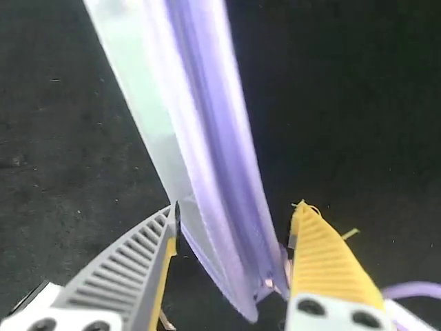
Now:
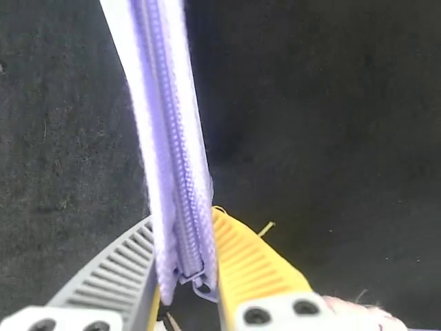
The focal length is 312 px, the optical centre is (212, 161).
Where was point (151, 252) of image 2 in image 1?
on the gripper
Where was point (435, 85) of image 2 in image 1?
out of view
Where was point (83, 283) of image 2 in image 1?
on the gripper
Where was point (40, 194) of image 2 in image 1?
out of view
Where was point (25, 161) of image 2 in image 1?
out of view
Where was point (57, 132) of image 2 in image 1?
out of view
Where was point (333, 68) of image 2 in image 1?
out of view
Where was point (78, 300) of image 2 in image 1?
on the gripper
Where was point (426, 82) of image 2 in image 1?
out of view
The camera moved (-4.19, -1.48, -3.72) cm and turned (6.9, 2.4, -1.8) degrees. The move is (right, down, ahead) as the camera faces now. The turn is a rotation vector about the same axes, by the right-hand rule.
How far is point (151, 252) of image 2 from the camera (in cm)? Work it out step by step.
Same point in image 1: it moves with the camera, so can't triangulate
Depth by eye ≈ 10.3 cm
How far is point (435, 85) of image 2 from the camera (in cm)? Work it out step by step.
Same point in image 1: out of view, so can't triangulate
Depth by eye ≈ 23.2 cm
